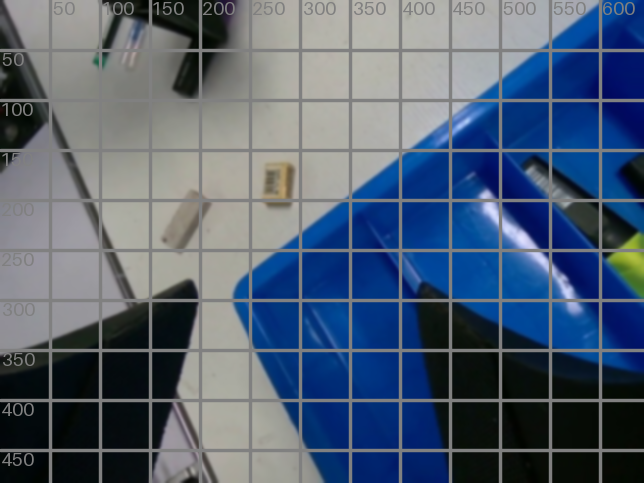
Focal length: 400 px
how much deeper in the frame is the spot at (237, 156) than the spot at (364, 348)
0.066 m.

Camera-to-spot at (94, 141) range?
0.422 m.

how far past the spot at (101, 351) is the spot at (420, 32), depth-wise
0.216 m.

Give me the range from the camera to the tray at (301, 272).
0.250 m.

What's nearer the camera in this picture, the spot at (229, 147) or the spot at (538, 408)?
The spot at (538, 408).

